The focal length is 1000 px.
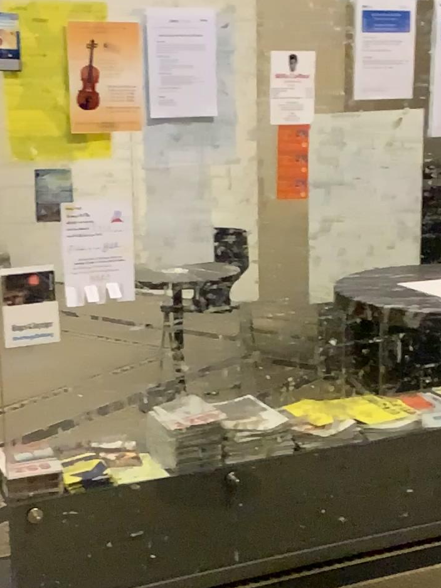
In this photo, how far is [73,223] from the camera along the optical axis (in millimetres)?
2822

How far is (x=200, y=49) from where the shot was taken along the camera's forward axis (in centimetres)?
288

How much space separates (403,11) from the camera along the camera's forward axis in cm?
314

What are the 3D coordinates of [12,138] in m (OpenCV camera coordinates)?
(-0.57, -0.43, 2.76)

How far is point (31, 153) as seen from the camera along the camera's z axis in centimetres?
277

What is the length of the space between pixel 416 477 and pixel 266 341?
2.80 ft

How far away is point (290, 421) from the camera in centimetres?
331

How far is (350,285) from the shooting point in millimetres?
2402

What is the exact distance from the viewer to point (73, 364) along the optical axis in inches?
115

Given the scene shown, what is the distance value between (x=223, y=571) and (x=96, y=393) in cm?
77

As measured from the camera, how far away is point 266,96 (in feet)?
9.84

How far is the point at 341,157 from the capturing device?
10.3 ft

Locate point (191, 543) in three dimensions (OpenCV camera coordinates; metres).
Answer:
(-0.09, 0.80, 3.19)

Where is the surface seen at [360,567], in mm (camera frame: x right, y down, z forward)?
(471, 919, 3336)

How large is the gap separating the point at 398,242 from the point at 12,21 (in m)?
1.42
